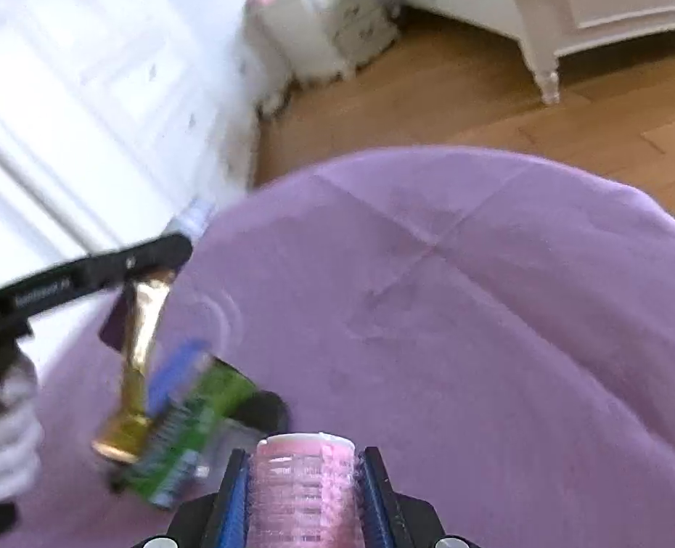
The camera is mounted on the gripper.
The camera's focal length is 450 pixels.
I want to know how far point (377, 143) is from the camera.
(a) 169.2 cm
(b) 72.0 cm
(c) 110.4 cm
a
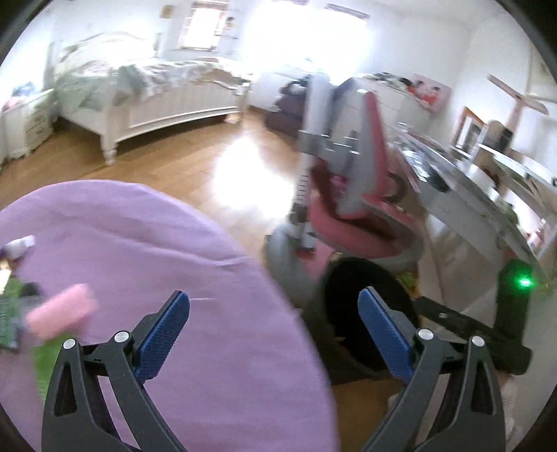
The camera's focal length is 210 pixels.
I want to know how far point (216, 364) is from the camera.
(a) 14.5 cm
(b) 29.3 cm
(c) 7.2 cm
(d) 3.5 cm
a
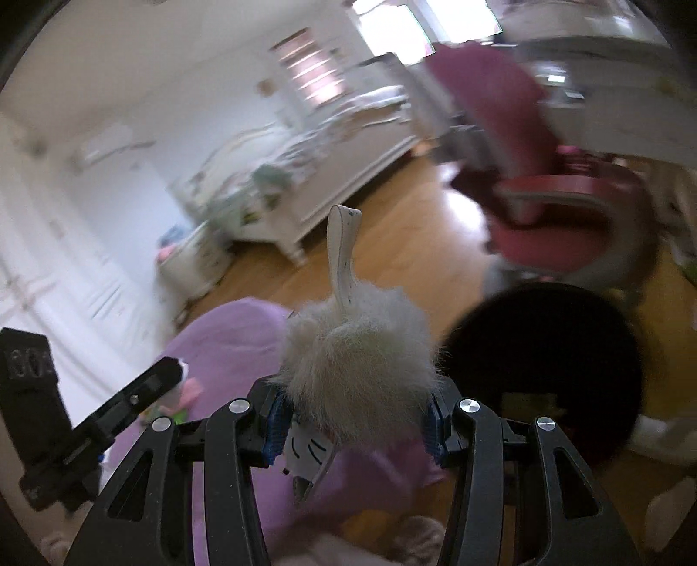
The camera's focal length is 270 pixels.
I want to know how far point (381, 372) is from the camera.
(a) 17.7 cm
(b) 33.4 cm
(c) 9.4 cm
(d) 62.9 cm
c
